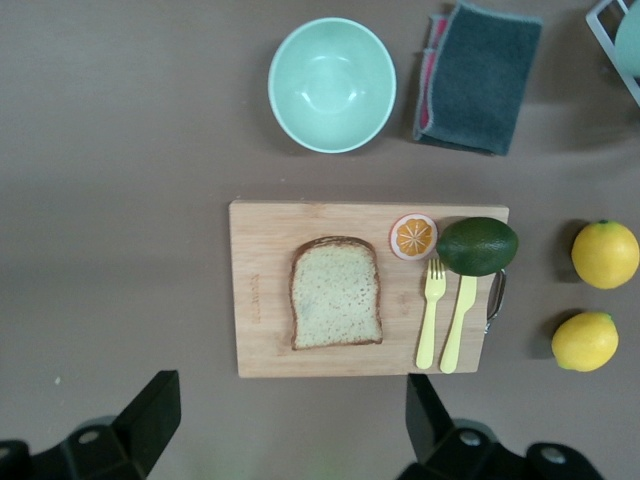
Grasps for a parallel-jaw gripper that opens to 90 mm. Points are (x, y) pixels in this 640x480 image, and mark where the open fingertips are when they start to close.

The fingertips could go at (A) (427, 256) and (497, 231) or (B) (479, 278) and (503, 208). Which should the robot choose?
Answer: B

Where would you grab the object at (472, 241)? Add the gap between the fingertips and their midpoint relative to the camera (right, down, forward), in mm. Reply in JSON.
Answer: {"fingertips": [[471, 278], [479, 206]], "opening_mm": 86, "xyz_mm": [173, 2, 437]}

